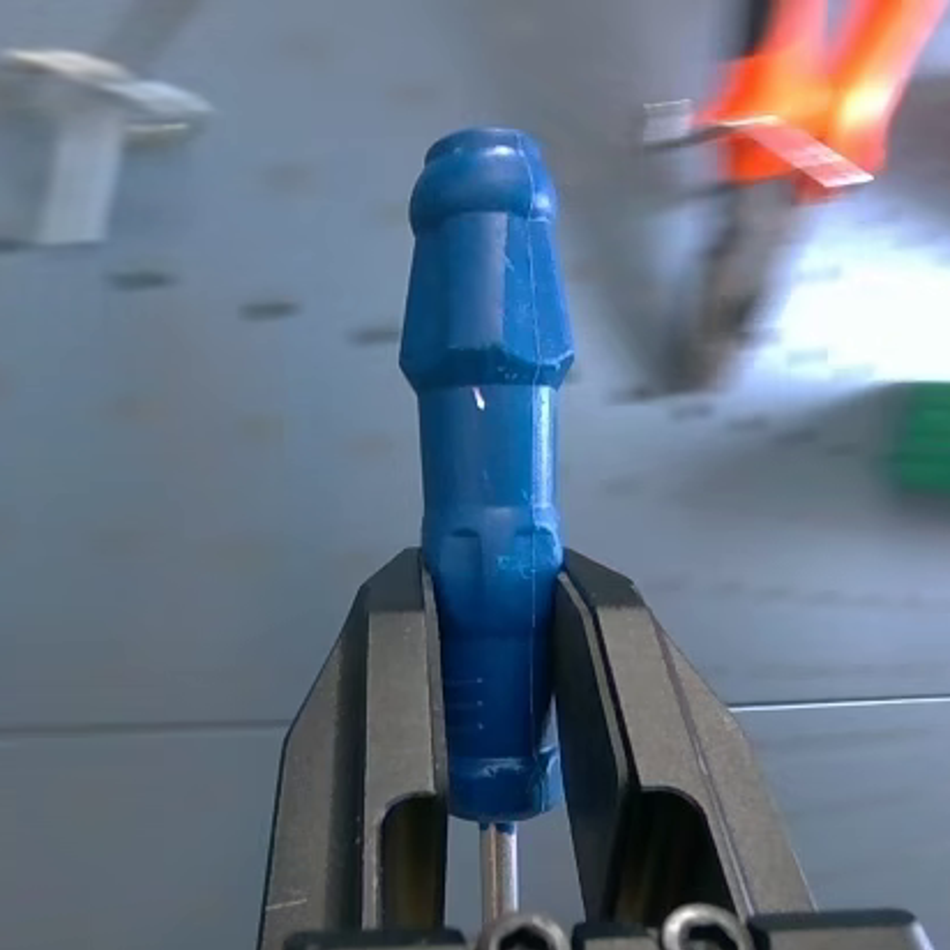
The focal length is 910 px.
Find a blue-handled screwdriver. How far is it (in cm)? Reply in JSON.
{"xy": [487, 462], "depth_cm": 11.5}
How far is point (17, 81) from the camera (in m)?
0.142
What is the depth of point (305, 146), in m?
0.167
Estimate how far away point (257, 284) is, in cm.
16.6
